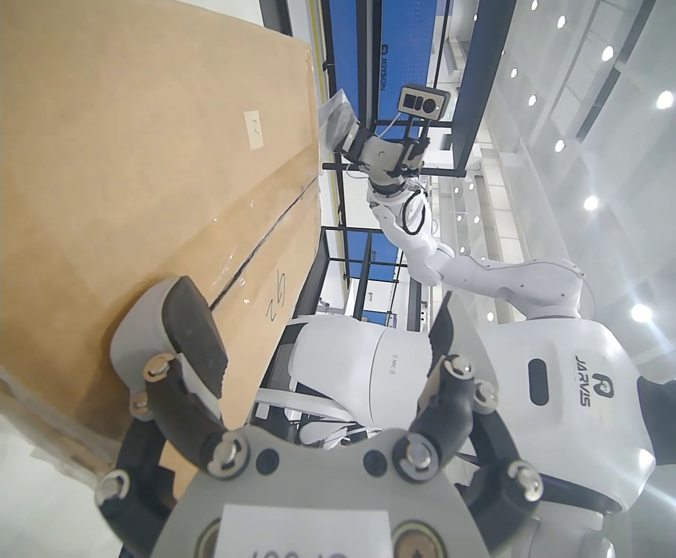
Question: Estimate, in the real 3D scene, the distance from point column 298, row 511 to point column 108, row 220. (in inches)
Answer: Approx. 3.5 inches.

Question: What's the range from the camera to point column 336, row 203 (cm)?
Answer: Approx. 368.7 centimetres.

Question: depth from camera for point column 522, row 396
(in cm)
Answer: Approx. 36.3 centimetres.

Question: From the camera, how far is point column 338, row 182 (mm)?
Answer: Approx. 3502 millimetres.

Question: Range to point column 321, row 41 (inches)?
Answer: Approx. 89.8 inches.

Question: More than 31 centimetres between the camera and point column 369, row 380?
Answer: Yep.

